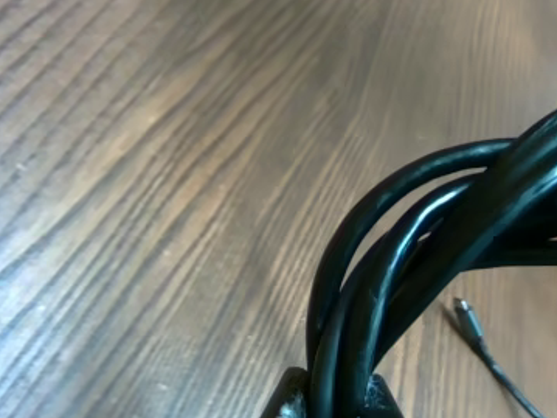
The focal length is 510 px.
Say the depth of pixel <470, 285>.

~31.0 cm

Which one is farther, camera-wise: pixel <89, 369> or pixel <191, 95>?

pixel <191, 95>

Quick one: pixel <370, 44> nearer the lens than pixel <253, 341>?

no

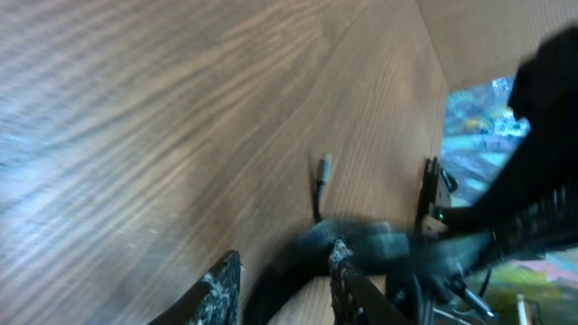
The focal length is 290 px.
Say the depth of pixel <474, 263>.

~12.0 cm

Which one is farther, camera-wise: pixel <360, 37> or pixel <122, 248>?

pixel <360, 37>

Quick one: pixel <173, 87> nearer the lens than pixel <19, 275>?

no

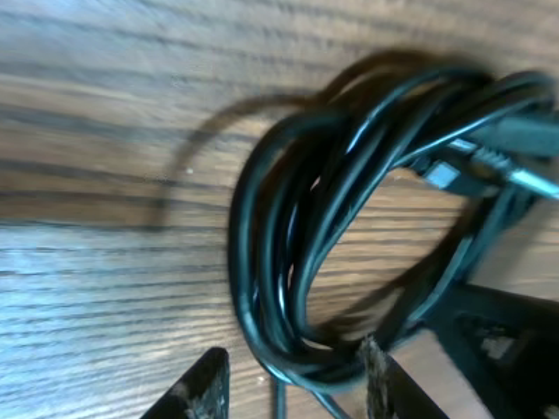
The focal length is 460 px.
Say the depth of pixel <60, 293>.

~10.1 cm

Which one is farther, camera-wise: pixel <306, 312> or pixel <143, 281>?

pixel <306, 312>

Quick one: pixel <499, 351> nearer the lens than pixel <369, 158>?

no

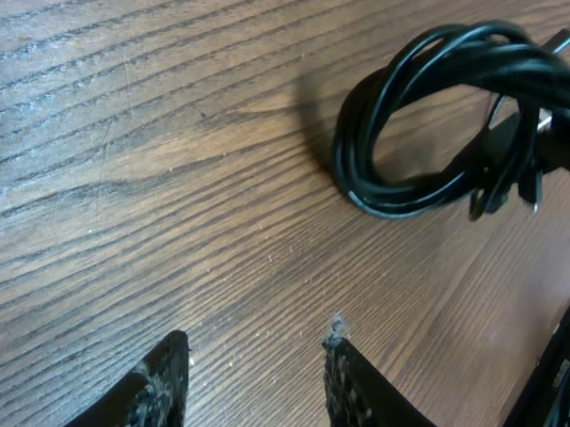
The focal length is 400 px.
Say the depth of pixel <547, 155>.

~19.4 cm

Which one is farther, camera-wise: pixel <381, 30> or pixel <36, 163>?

pixel <381, 30>

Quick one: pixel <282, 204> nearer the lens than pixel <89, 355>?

no

